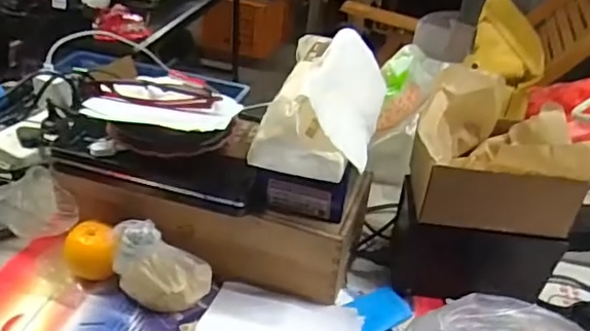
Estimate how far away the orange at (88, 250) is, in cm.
60.5
